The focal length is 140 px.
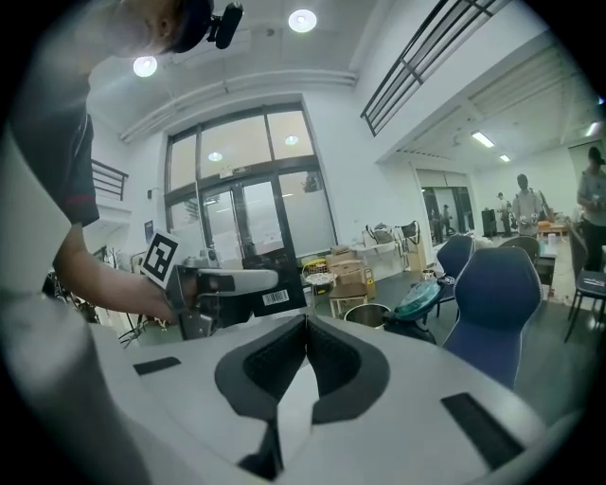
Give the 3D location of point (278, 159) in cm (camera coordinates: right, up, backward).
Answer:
(-63.2, 191.3, -302.1)

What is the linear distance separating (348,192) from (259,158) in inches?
86.21

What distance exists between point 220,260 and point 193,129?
3822 millimetres

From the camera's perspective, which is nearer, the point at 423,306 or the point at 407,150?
the point at 423,306

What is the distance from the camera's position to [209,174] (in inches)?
111.85

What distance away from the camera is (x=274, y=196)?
10.043ft

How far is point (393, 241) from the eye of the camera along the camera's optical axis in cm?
220.2

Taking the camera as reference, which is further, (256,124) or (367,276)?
(256,124)

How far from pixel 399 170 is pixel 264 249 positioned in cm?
388.2

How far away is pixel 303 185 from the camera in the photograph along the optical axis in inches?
123.94

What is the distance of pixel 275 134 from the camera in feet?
9.96

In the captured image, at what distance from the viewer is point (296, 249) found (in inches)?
123.95

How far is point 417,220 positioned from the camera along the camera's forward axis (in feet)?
10.53

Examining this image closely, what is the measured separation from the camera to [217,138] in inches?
112.34

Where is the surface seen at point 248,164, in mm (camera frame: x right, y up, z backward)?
(-1337, 1810, -2960)

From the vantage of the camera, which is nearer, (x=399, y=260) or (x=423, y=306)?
(x=423, y=306)

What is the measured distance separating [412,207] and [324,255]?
263.6cm
